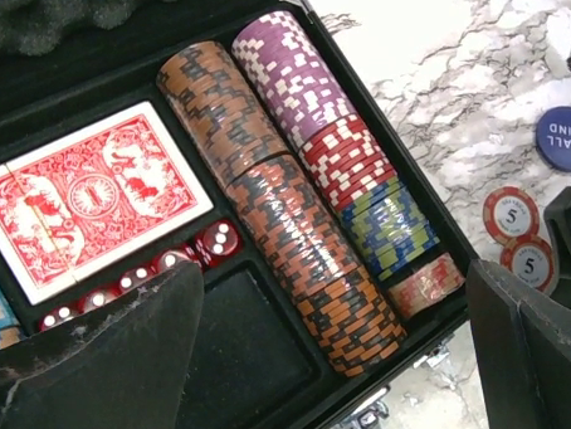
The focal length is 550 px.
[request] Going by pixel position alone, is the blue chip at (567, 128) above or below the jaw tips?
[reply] above
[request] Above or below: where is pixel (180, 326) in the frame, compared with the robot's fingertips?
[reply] below
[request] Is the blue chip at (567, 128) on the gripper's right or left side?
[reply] right
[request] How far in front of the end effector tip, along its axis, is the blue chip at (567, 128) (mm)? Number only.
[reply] 196
